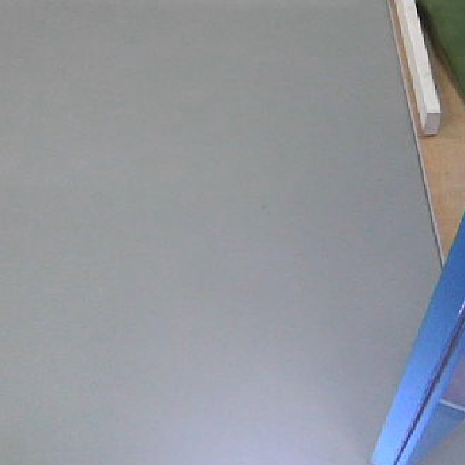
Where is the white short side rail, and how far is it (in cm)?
(414, 40), 179.4 cm
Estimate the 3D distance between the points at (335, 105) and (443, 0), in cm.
42.5
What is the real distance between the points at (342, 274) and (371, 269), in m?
0.060
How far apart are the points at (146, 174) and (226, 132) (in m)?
0.227
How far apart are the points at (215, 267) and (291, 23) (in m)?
0.794
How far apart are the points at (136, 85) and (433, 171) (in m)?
0.770
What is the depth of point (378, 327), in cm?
138.2
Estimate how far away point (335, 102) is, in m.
1.765
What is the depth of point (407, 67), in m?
1.790
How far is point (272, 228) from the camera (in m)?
1.541
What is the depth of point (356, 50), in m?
1.874
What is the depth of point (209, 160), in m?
1.651
